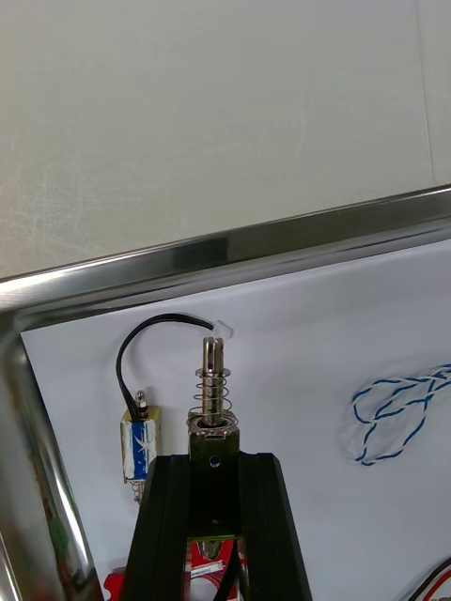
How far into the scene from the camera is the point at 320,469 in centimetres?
17.6

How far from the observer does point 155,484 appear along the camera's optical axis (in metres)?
0.092

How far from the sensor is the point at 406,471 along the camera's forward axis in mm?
179

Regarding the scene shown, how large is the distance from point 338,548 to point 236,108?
0.706 feet

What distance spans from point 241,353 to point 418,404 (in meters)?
0.089

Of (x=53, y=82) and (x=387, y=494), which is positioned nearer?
(x=53, y=82)

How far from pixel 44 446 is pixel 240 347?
0.099m

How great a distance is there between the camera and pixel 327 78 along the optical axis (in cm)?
15.8

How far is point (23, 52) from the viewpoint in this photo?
0.150m

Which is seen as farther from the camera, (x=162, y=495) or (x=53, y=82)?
(x=53, y=82)

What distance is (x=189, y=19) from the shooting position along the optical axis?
0.152 meters

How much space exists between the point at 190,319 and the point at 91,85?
0.351ft

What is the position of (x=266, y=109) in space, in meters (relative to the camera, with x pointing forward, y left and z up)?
(0.158, -0.021, 0.078)

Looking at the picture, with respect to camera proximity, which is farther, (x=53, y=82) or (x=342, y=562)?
(x=342, y=562)

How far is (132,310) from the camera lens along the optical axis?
161 mm

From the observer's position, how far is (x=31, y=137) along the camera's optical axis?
15.4 cm

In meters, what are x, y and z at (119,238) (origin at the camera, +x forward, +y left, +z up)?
(0.161, 0.042, 0.023)

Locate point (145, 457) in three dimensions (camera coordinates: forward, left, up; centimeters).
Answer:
(15.7, 3.1, -7.1)

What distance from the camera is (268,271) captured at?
0.162 m

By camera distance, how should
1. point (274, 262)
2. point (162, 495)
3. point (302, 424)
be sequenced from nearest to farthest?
point (162, 495), point (274, 262), point (302, 424)

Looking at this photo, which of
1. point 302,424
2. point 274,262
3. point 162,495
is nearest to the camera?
point 162,495

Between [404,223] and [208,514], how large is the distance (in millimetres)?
117
